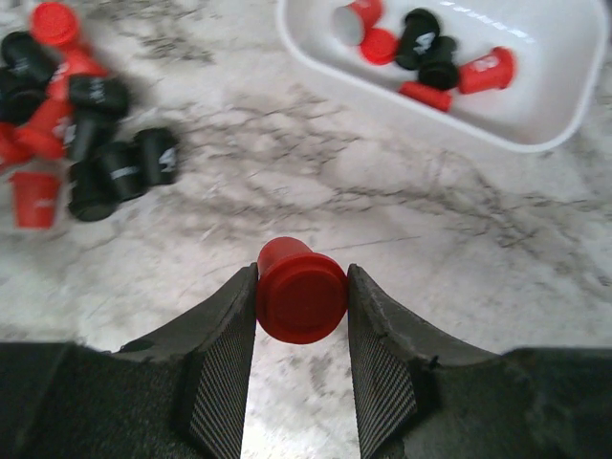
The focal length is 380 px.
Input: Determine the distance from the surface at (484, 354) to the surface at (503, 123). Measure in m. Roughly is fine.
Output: About 0.33 meters apart.
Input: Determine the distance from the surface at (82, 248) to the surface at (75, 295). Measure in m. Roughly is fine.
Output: About 0.04 meters apart.
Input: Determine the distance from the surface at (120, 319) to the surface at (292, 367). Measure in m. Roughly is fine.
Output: About 0.15 meters apart.
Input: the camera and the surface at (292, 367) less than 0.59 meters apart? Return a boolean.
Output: true
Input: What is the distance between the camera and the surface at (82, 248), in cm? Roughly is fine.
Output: Approximately 31 centimeters.
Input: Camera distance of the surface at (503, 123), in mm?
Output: 341 millimeters or so.
